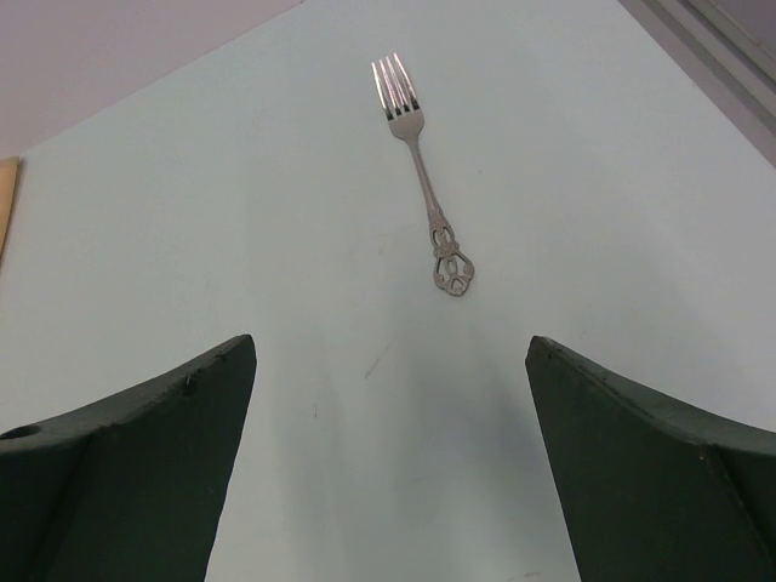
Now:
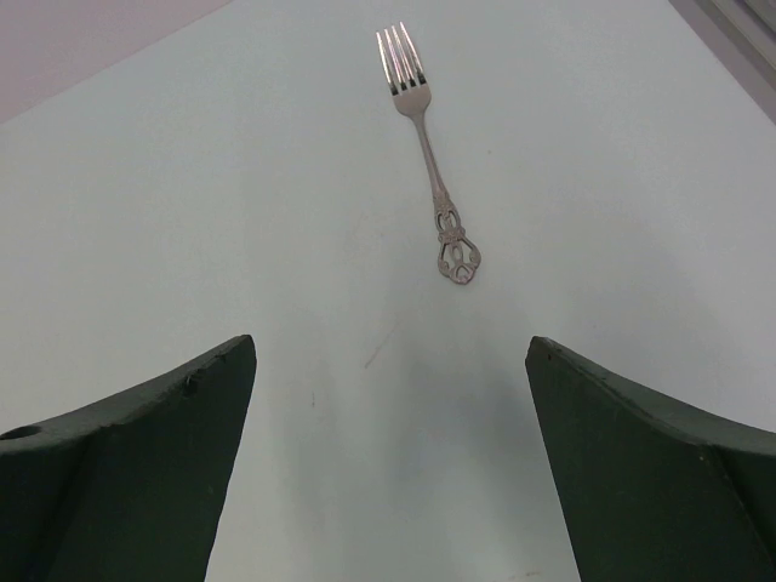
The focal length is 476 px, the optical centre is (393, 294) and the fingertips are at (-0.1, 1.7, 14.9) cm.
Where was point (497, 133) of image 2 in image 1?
[488, 154]
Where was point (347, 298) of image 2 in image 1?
[347, 312]
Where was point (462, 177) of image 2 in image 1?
[455, 195]
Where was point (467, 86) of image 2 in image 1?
[458, 110]
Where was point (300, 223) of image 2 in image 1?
[301, 241]
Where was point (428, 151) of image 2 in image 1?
[422, 171]
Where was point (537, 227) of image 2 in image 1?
[528, 241]
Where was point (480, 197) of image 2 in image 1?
[473, 213]
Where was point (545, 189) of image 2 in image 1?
[534, 205]
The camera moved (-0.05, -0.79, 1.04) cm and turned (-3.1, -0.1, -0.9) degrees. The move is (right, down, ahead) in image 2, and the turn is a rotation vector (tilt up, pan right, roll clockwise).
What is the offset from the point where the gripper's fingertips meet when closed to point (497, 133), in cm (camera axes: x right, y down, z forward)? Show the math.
Same point in image 1: (488, 154)
Lens distortion: small
Corrected for the turn = (488, 154) rotated by (3.1, 0.1, 0.9) degrees = (493, 127)
Parallax in y = 127 − 133 = -6 px, too small to triangulate
Estimated depth ≈ 30.6 cm
Right of the camera = (x − centre x) × depth ÷ focal length = (497 − 393) × 30.6 ÷ 476 = 6.7 cm
Down from the camera = (y − centre y) × depth ÷ focal length = (133 − 294) × 30.6 ÷ 476 = -10.4 cm
From the fingertips = (right, down, depth) − fingertips = (6.7, -10.4, 30.6) − (-0.1, 1.7, 14.9) = (6.8, -12.1, 15.7) cm
Between the fingers? no
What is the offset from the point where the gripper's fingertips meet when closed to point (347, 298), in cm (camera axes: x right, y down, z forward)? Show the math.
Same point in image 1: (347, 312)
Lens distortion: small, but the point shifts too little to triangulate reliably
Estimated depth ≈ 29.6 cm
Right of the camera = (x − centre x) × depth ÷ focal length = (347 − 393) × 29.6 ÷ 476 = -2.9 cm
Down from the camera = (y − centre y) × depth ÷ focal length = (298 − 294) × 29.6 ÷ 476 = 0.2 cm
From the fingertips = (right, down, depth) − fingertips = (-2.9, 0.2, 29.6) − (-0.1, 1.7, 14.9) = (-2.8, -1.5, 14.7) cm
Between the fingers? no
